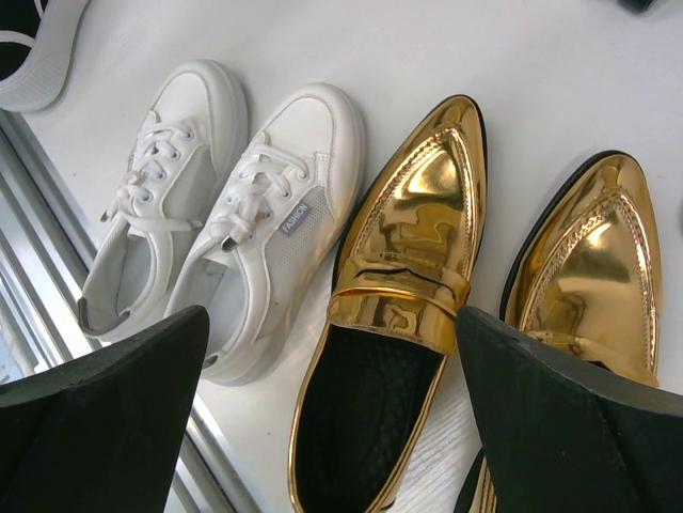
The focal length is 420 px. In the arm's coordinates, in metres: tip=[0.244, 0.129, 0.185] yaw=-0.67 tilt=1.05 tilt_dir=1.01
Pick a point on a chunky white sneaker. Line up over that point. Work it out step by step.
Chunky white sneaker: pixel (190, 143)
Spot straight below the gripper: (363, 321)
Error right in the image ~ -0.132 m
Error up in the image ~ 0.131 m
Image right, in the arm's axes = (cos(yaw), sin(yaw)) = (cos(-0.67), sin(-0.67)) = (0.784, -0.621)
Image up, in the arm's axes = (-sin(yaw), cos(yaw)) = (0.621, 0.784)
Move = error right * image right + error up * image up = -0.132 * (0.784, -0.621) + 0.131 * (0.621, 0.784) = (-0.022, 0.185) m
New position = tip + move = (0.244, 0.129) + (-0.022, 0.185) = (0.222, 0.314) m
Length of the move = sqrt((-0.022)**2 + 0.185**2) = 0.186 m
Lined up before moving (within 0.02 m)? 0.186 >= 0.02, so no
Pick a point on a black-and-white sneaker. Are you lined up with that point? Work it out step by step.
Black-and-white sneaker: pixel (36, 27)
Spot straight below the gripper: (363, 321)
Error right in the image ~ -0.306 m
Error up in the image ~ 0.267 m
Image right, in the arm's axes = (cos(yaw), sin(yaw)) = (cos(-0.67), sin(-0.67)) = (0.784, -0.621)
Image up, in the arm's axes = (-sin(yaw), cos(yaw)) = (0.621, 0.784)
Move = error right * image right + error up * image up = -0.306 * (0.784, -0.621) + 0.267 * (0.621, 0.784) = (-0.074, 0.399) m
New position = tip + move = (0.244, 0.129) + (-0.074, 0.399) = (0.170, 0.528) m
Length of the move = sqrt((-0.074)**2 + 0.399**2) = 0.406 m
Lined up (within 0.02 m)? 0.406 >= 0.02, so no
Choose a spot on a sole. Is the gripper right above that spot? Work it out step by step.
Sole: pixel (34, 86)
Spot straight below the gripper: (363, 321)
Error right in the image ~ -0.318 m
Error up in the image ~ 0.220 m
Image right, in the arm's axes = (cos(yaw), sin(yaw)) = (cos(-0.67), sin(-0.67)) = (0.784, -0.621)
Image up, in the arm's axes = (-sin(yaw), cos(yaw)) = (0.621, 0.784)
Move = error right * image right + error up * image up = -0.318 * (0.784, -0.621) + 0.220 * (0.621, 0.784) = (-0.113, 0.370) m
New position = tip + move = (0.244, 0.129) + (-0.113, 0.370) = (0.131, 0.499) m
Length of the move = sqrt((-0.113)**2 + 0.370**2) = 0.387 m
Lined up (within 0.02 m)? 0.387 >= 0.02, so no
